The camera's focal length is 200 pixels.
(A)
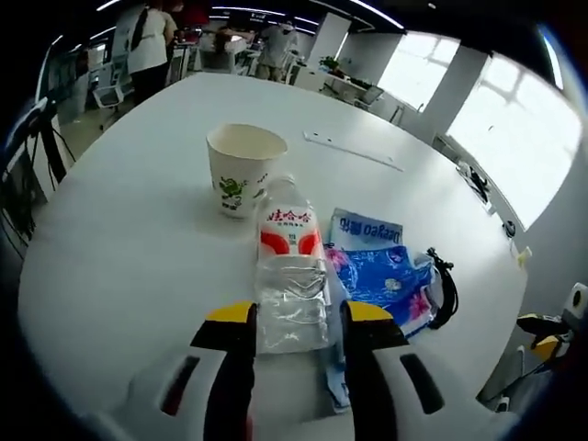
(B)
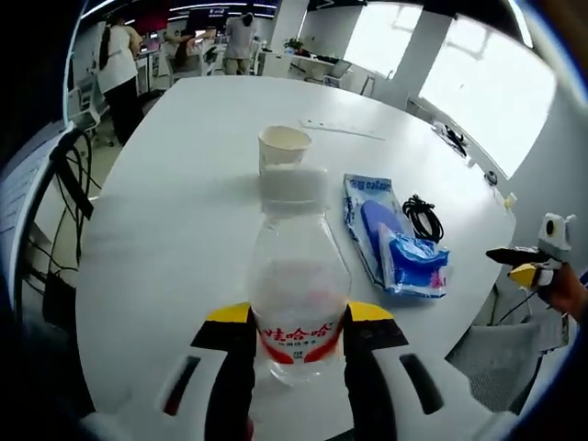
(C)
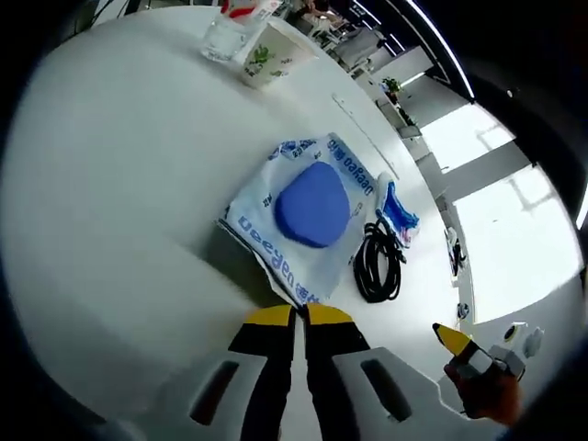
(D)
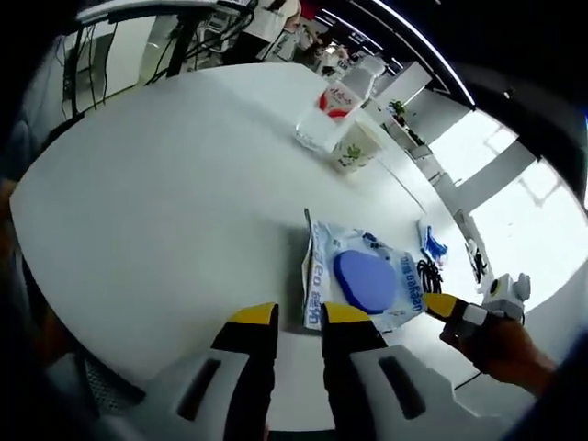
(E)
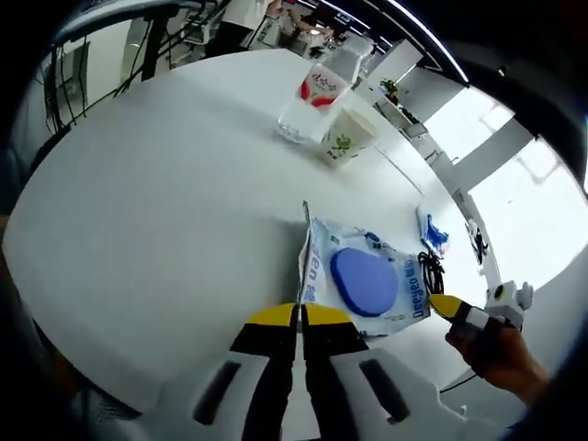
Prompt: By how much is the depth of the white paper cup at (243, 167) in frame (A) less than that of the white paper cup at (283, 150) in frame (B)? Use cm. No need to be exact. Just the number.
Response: 8

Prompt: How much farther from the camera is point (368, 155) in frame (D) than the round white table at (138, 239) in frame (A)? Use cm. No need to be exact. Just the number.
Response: 13

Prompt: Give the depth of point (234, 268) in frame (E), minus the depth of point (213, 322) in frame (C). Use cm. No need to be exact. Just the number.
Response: 4

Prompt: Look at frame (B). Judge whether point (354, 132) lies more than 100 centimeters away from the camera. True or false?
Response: False

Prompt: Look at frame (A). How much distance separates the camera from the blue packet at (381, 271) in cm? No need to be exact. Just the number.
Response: 18

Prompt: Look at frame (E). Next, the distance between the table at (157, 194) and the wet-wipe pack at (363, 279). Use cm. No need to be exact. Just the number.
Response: 21

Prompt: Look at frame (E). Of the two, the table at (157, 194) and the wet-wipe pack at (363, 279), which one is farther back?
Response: wet-wipe pack

